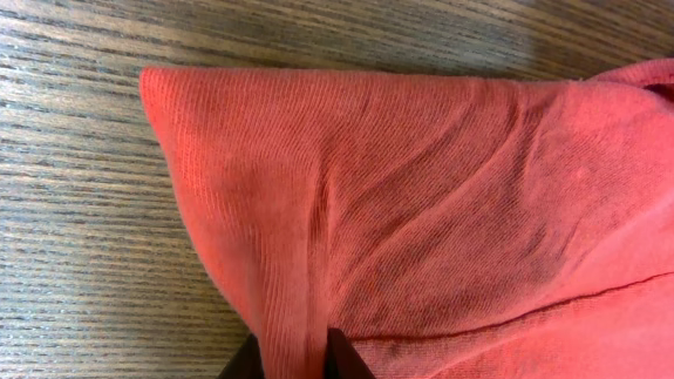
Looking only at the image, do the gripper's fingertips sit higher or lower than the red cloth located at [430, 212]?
Lower

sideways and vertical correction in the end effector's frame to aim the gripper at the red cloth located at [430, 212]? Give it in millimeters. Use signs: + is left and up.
[-33, 32]

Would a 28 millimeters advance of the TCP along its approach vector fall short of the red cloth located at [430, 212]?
No

